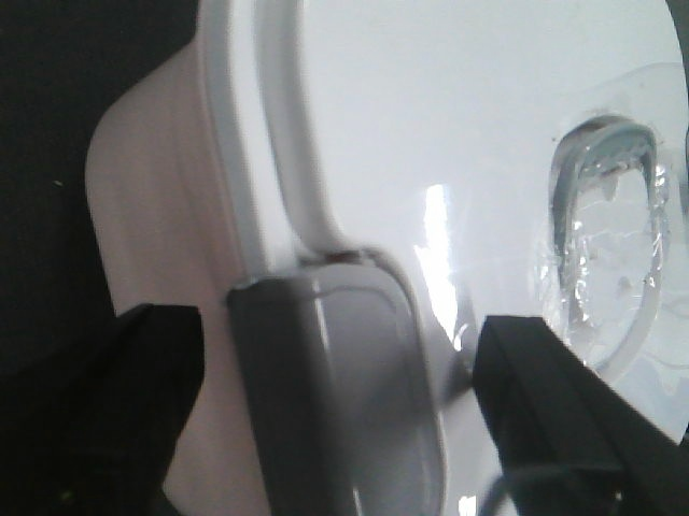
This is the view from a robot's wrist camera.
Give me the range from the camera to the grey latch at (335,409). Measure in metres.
0.094 metres.
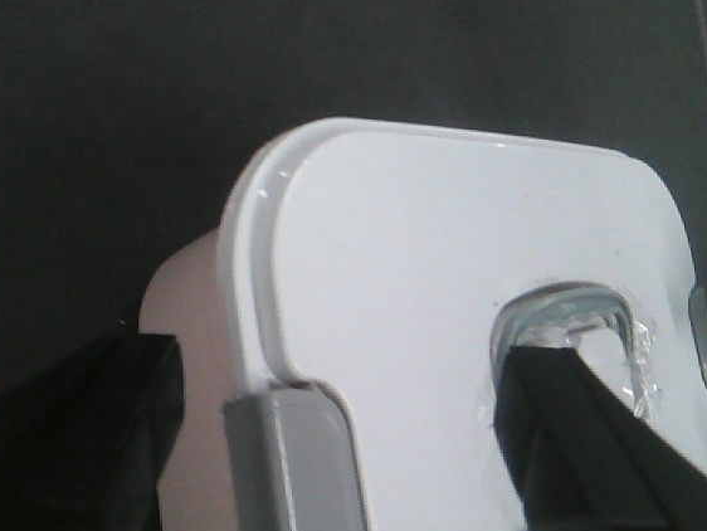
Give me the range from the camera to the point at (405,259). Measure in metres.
0.217 metres.
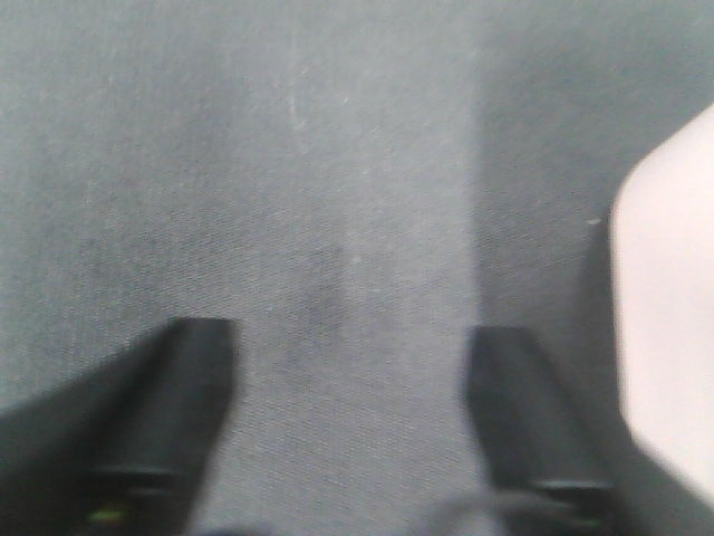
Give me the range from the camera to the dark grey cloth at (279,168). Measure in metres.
0.287 metres.
